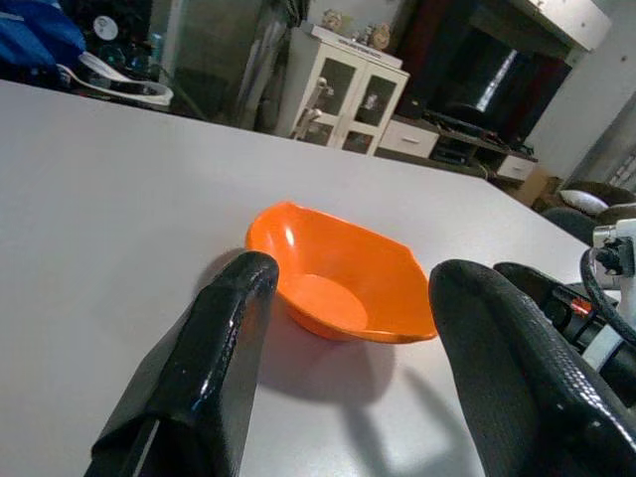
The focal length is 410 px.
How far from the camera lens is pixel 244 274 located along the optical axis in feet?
0.27

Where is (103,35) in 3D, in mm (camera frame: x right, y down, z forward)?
(-478, -443, 869)

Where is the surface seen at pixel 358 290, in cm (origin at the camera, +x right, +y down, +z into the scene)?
(3.6, 5.3, 41.3)

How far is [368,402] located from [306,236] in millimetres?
180

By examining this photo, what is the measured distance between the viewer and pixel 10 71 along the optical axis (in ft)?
2.06

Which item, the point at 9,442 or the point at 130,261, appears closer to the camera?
the point at 9,442

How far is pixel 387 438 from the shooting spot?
0.932 ft

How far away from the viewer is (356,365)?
13.10 inches

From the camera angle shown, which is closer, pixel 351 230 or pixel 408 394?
pixel 408 394

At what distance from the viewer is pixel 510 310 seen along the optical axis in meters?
0.07

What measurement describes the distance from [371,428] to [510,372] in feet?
0.81

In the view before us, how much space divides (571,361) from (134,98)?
33.02 inches

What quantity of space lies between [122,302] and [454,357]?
272 mm

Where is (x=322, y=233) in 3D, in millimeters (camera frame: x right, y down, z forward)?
(-1, -6, 427)

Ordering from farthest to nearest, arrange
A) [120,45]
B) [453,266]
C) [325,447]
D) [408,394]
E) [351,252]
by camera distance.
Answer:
[120,45]
[351,252]
[408,394]
[325,447]
[453,266]

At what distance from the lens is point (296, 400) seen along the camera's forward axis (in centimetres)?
28.1

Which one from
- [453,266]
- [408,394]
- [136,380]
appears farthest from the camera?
[408,394]

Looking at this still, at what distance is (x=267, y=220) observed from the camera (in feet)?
1.27

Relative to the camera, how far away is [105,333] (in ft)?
0.88

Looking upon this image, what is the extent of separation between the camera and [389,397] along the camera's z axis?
318 millimetres

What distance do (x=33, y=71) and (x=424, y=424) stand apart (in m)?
0.77

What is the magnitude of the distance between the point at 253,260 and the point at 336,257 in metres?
0.34

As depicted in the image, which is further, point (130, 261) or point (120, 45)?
point (120, 45)
